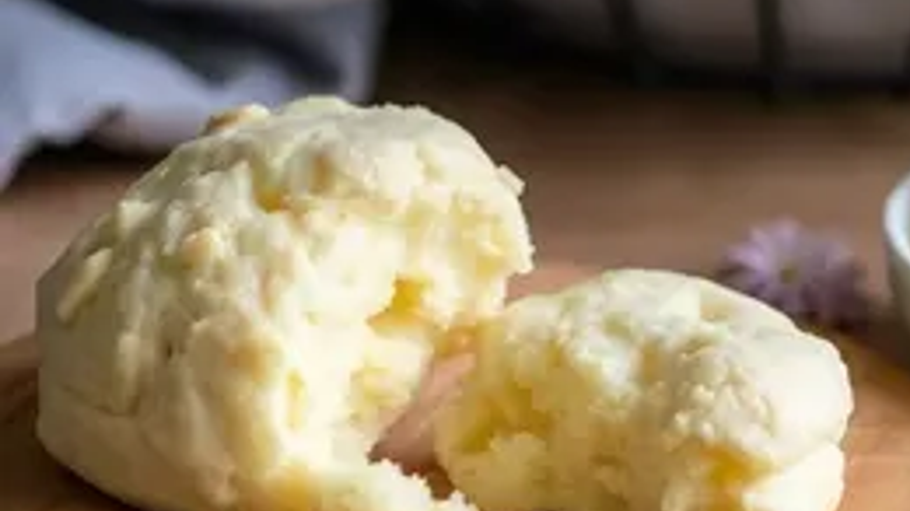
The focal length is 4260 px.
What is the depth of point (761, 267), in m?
0.698
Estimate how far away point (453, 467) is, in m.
0.608
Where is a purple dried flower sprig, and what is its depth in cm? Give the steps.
Position in the image: (799, 274)
Edges: (729, 250), (873, 302)
Size in the image = sqrt((873 - 729)**2 + (302 - 250)**2) = 153 px
True size ~ 2.5 cm
Depth = focal length * true size / size in the image = 4260 * 2.5 / 153 = 69.6 cm
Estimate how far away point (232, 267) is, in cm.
59.6
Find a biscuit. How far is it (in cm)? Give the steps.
Position in the image: (281, 323)
Edges: (99, 488), (477, 145)
Size in the image = sqrt((477 - 99)**2 + (488 - 145)**2) = 510 px
True size ~ 7.2 cm
Depth = focal length * true size / size in the image = 4260 * 7.2 / 510 = 60.1 cm
